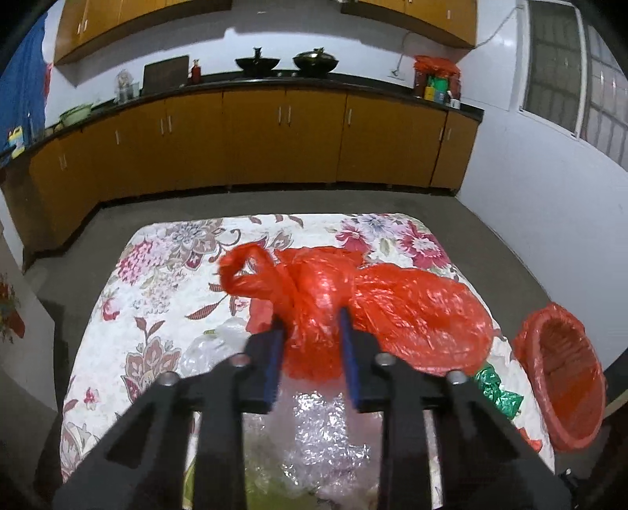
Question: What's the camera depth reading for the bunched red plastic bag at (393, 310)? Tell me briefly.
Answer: Maybe 11.9 cm.

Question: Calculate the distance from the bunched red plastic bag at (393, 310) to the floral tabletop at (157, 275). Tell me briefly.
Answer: 31.0 cm or so.

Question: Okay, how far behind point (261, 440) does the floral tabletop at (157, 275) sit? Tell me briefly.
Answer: 13.3 cm farther.

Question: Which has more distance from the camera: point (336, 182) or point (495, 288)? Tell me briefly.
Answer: Point (336, 182).

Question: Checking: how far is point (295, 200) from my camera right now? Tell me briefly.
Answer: Estimated at 154.7 cm.

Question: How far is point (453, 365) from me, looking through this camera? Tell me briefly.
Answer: Approximately 10.1 cm.

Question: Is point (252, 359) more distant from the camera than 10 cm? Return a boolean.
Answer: false

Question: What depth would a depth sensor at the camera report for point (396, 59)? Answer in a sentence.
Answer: I'd estimate 149.5 cm.

